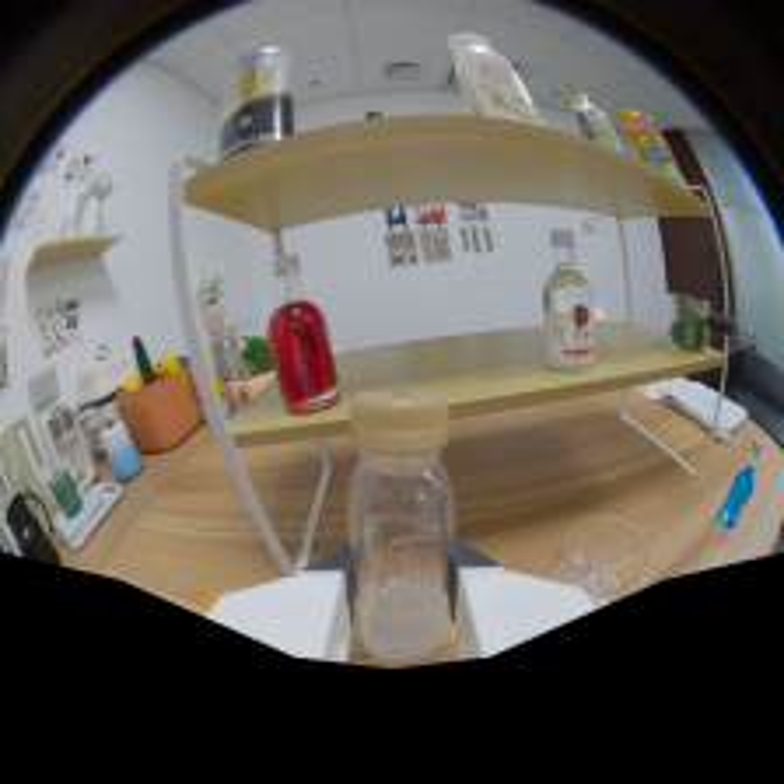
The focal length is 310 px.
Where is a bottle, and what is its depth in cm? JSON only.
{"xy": [299, 348], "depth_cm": 17.3}
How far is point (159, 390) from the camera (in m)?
0.490
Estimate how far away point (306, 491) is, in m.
0.371
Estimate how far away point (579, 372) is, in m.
0.182
